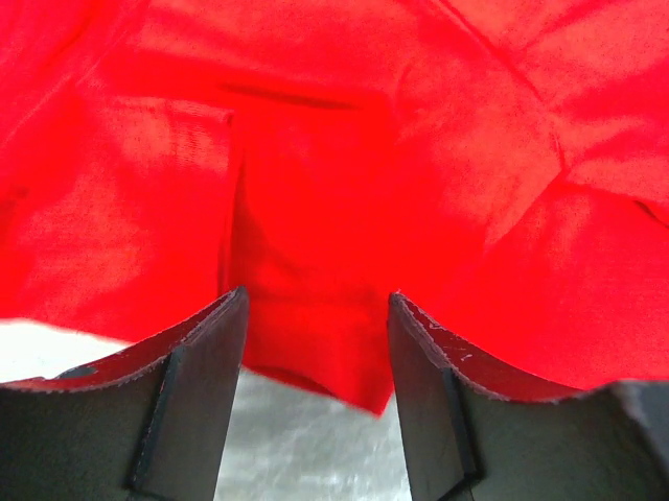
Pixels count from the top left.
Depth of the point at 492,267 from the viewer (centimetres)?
20.3 cm

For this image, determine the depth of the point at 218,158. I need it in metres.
0.160 m

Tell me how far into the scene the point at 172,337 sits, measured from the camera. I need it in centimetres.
9.7 cm

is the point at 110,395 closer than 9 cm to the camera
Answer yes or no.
Yes

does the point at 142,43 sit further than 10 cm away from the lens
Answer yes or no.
Yes

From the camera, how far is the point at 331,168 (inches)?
6.9 in

